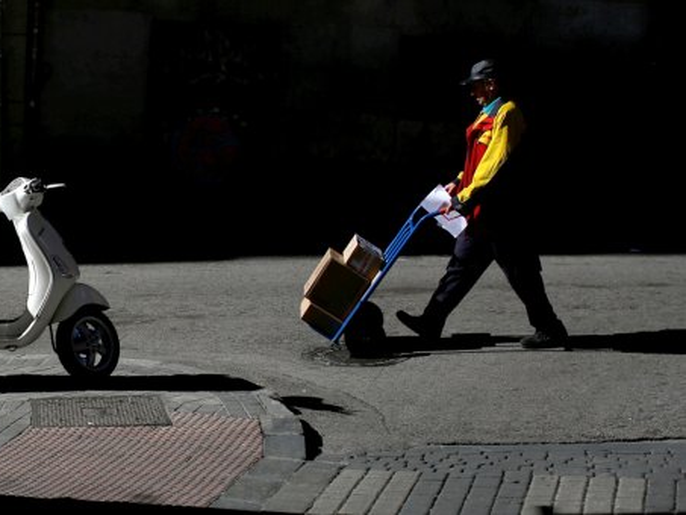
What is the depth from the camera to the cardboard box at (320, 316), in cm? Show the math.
Edges: (299, 307), (338, 331)
Physical size across the line of sight ≈ 28.5 cm
Size in pixels = √((338 − 299)² + (331 − 307)²) = 46 px
Focal length ≈ 1780 px
Distance = focal length × physical size ÷ size in pixels = 1780 × 28.5 ÷ 46 = 1102.8 cm
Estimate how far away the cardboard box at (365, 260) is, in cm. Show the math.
Edges: (346, 245), (380, 269)
Physical size across the line of sight ≈ 25.9 cm
Size in pixels = √((380 − 346)² + (269 − 245)²) = 42 px
Distance = focal length × physical size ÷ size in pixels = 1780 × 25.9 ÷ 42 = 1097.7 cm
